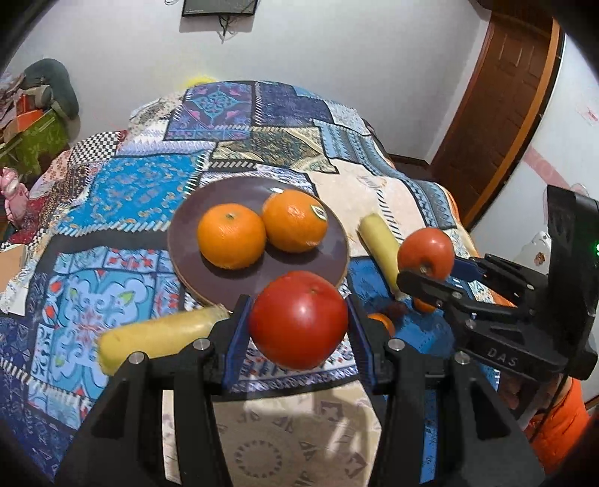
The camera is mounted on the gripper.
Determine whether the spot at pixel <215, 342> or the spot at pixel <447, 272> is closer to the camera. The spot at pixel <215, 342>.
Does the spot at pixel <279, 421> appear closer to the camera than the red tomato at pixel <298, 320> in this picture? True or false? False.
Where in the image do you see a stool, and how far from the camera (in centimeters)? I don't see the stool anywhere in the frame.
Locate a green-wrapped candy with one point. I'd need a view that shows the green-wrapped candy, and this one doesn't.
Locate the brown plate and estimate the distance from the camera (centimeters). <210, 270>, 21 centimetres
